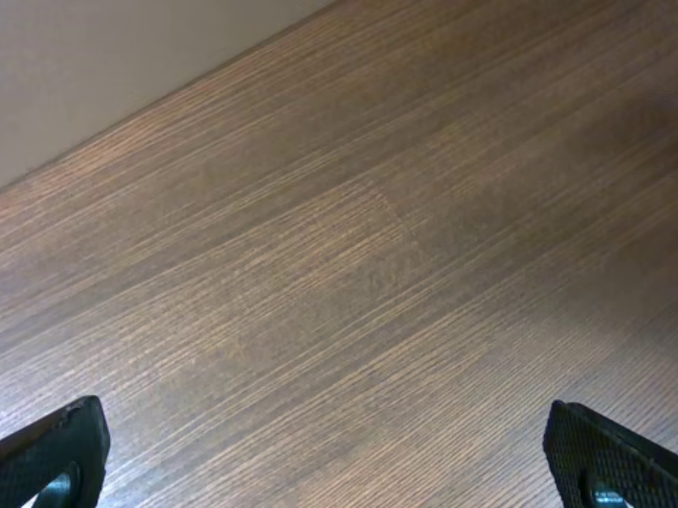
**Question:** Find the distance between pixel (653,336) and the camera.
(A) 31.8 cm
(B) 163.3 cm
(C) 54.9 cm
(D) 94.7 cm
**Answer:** (A)

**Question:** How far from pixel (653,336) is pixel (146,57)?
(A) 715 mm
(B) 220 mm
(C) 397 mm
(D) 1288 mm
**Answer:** (C)

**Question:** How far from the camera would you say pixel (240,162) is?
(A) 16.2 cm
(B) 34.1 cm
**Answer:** (B)

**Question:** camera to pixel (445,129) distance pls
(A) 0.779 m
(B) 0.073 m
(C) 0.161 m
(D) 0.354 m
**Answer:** (D)

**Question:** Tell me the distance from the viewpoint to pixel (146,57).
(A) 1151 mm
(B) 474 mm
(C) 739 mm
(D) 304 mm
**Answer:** (D)

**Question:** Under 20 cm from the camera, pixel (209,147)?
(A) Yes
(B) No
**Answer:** (B)

